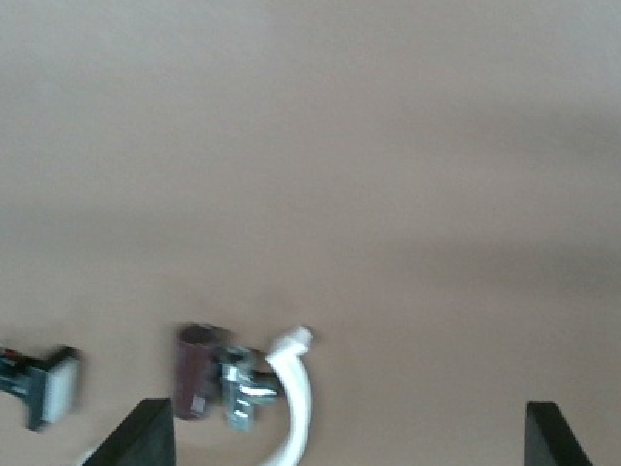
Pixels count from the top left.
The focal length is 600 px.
I need the approach-axis distance from the fingertips to the red button near (199, 371). Roughly is fine. Don't use digits.
Answer:
two hundred thirty-three millimetres
Should the hand be moved left or right to match up with the red button near (199, 371)?
Answer:
left
